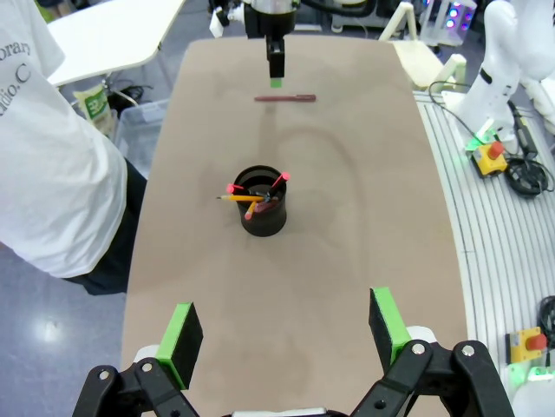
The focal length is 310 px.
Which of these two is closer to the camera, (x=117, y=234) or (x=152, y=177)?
(x=152, y=177)

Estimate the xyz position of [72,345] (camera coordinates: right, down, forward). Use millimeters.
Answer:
(-1088, 679, 1301)

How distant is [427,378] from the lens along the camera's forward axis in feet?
0.308

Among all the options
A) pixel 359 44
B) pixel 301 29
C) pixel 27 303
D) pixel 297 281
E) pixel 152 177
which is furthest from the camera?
pixel 301 29

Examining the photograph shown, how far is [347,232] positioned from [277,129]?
267mm

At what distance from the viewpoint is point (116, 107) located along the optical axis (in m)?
1.895

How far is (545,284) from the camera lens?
0.612m

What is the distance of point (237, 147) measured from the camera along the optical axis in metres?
0.637

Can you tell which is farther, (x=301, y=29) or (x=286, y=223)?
(x=301, y=29)

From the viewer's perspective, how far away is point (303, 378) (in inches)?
17.65

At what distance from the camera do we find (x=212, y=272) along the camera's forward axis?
527 mm

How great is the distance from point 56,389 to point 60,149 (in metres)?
1.485

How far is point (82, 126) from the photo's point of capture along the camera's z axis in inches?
22.34

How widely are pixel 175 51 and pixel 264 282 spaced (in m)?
2.394

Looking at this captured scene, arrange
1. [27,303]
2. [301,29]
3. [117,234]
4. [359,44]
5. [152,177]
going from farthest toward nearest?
[301,29]
[27,303]
[359,44]
[117,234]
[152,177]

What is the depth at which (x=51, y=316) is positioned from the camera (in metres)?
1.360

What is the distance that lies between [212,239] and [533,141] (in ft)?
3.329

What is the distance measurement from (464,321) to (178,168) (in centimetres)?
62.3

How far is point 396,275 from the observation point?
20.30 inches

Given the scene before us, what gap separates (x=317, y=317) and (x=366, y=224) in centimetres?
18.9

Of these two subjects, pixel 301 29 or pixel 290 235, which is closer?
pixel 290 235

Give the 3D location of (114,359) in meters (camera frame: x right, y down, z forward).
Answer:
(-0.812, 0.702, 1.283)

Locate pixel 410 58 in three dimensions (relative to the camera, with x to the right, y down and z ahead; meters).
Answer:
(0.523, -0.627, 1.081)
